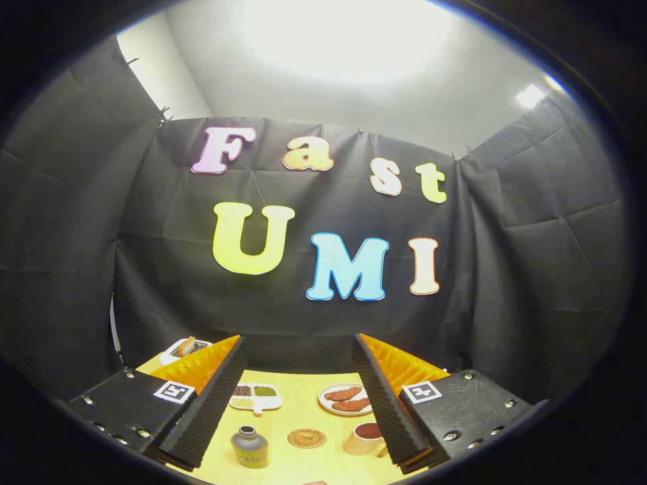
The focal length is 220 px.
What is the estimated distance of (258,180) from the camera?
2.758ft

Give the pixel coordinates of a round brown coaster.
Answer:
[306,438]

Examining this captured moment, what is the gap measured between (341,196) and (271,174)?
0.31m

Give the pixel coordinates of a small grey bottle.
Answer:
[249,448]

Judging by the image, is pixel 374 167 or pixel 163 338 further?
pixel 374 167

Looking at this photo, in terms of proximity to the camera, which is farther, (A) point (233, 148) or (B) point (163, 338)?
(A) point (233, 148)

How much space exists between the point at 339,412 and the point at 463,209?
1185 millimetres

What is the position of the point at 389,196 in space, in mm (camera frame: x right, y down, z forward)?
(299, -240, 957)

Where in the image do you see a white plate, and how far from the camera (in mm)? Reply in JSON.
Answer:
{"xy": [344, 399], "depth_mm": 472}

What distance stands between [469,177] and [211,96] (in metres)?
2.54

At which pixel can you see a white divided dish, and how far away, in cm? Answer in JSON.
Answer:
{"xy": [255, 398], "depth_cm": 41.8}

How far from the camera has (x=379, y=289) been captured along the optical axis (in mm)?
842

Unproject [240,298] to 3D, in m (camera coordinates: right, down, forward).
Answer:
(-0.290, 0.228, 0.718)

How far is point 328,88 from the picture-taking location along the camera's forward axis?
1455 millimetres

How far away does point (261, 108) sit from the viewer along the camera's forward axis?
5.816 ft

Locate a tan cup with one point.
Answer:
[362,442]

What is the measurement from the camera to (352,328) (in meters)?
0.79

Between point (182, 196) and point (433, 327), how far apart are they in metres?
1.27

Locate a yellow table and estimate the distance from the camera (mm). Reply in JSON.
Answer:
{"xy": [296, 404], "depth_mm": 436}

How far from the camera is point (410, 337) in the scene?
832mm

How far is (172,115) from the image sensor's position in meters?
0.88

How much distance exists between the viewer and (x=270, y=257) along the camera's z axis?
0.77 m
